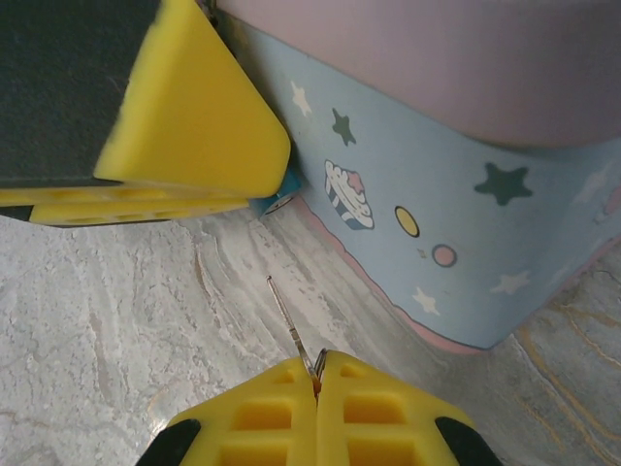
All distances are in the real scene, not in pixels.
The Euclidean distance from the spot at 50,437 to the spot at 27,427 measures 1.5 cm.
When the spot at 190,179 and the spot at 27,427 are compared by distance to the camera, the closer is the spot at 190,179.
Between the spot at 50,437 and the spot at 277,64, the lens is nearest to the spot at 277,64.
